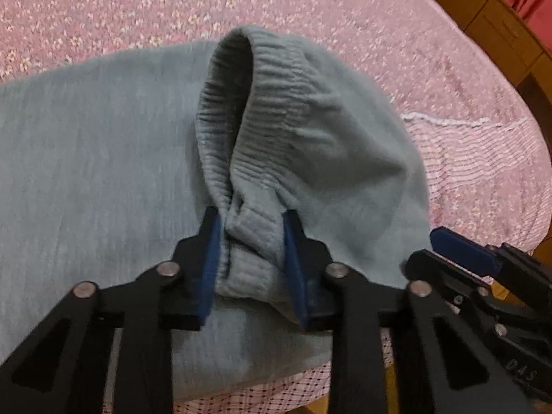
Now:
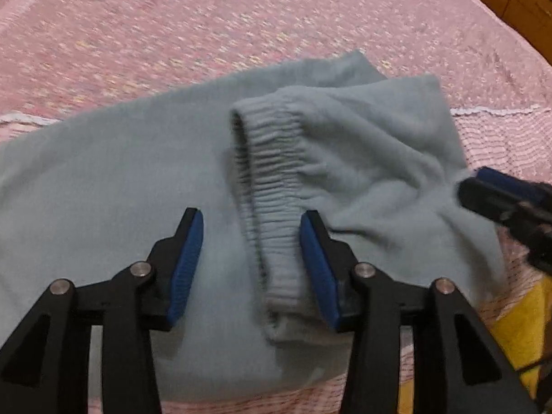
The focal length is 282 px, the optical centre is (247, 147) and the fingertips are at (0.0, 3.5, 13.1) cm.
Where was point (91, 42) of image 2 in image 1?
[8, 16]
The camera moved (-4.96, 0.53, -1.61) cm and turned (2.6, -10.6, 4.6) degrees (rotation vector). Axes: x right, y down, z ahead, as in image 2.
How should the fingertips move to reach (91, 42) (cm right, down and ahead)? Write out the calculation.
Same point in image 1: (8, 16)
Lens distortion: too large to triangulate
Depth by eye ≈ 24.5 cm
Right of the camera ≈ -16.2 cm
Down from the camera ≈ -10.9 cm
Offset = (right, down, depth) − fingertips = (-16.2, -10.9, 24.5) − (0.0, 3.5, 13.1) = (-16.2, -14.4, 11.4) cm
Would the fingertips close on that exact spot? no
